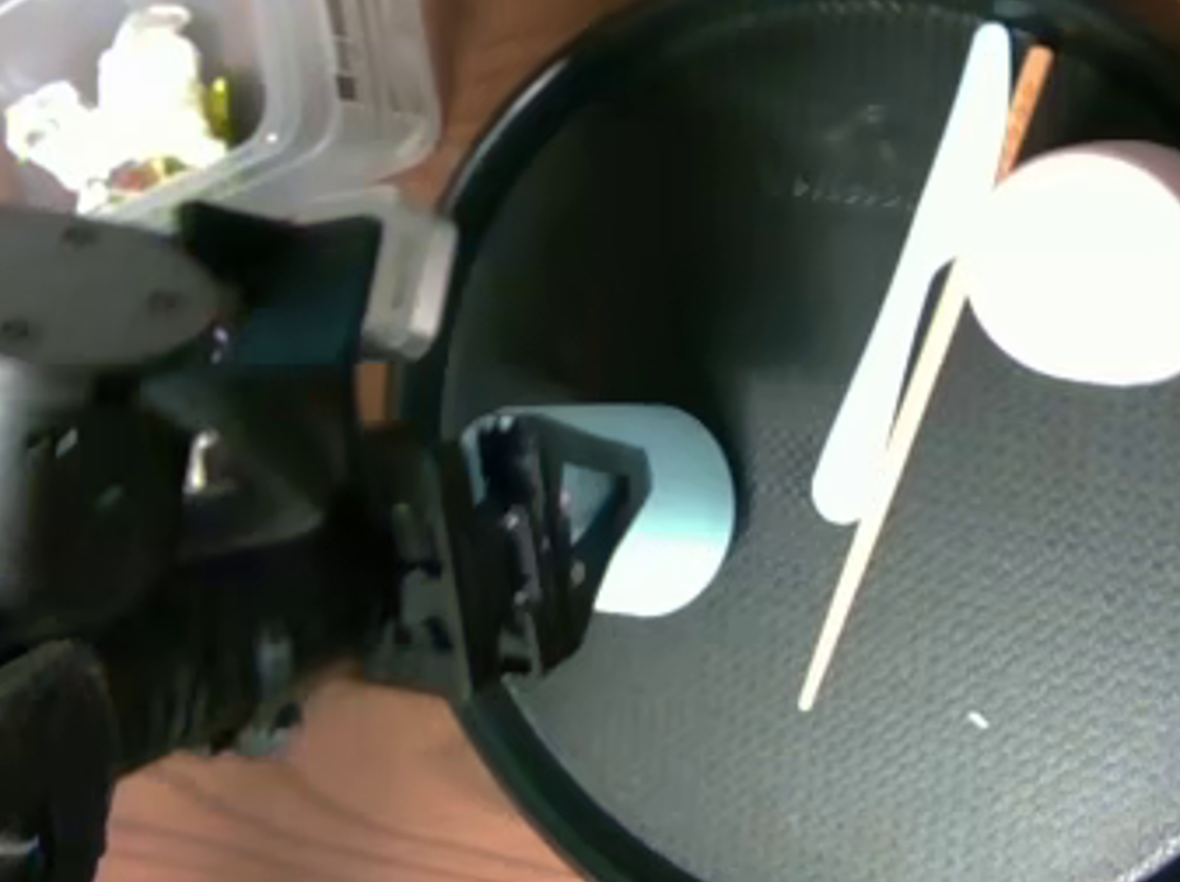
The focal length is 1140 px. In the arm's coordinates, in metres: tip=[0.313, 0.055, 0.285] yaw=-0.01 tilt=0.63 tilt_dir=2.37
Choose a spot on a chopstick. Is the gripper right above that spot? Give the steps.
Chopstick: at (1038, 54)
Spot straight below the gripper: (1131, 422)
Error right in the picture ≈ -0.028 m
Error up in the picture ≈ 0.116 m
Picture right, in the arm's axes = (cos(yaw), sin(yaw)) = (cos(-0.01), sin(-0.01)) = (1.000, -0.010)
Picture up, in the arm's axes = (-sin(yaw), cos(yaw)) = (0.010, 1.000)
Move = error right * picture right + error up * picture up = -0.028 * (1.000, -0.010) + 0.116 * (0.010, 1.000) = (-0.027, 0.116) m
Goal = tip + move = (0.313, 0.055) + (-0.027, 0.116) = (0.286, 0.171) m
Length of the move = sqrt((-0.027)^2 + 0.116^2) = 0.119 m
Lined up (within 0.02 m)? 0.119 >= 0.02, so no
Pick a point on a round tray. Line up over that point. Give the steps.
Round tray: at (1006, 799)
Spot straight below the gripper: (1131, 422)
Error right in the picture ≈ -0.037 m
Error up in the picture ≈ -0.128 m
Picture right, in the arm's axes = (cos(yaw), sin(yaw)) = (cos(-0.01), sin(-0.01)) = (1.000, -0.010)
Picture up, in the arm's axes = (-sin(yaw), cos(yaw)) = (0.010, 1.000)
Move = error right * picture right + error up * picture up = -0.037 * (1.000, -0.010) + (-0.128) * (0.010, 1.000) = (-0.038, -0.128) m
Goal = tip + move = (0.313, 0.055) + (-0.038, -0.128) = (0.275, -0.073) m
Length of the move = sqrt((-0.038)^2 + (-0.128)^2) = 0.134 m
Lined up before the move (within 0.02 m)? 0.134 >= 0.02, so no
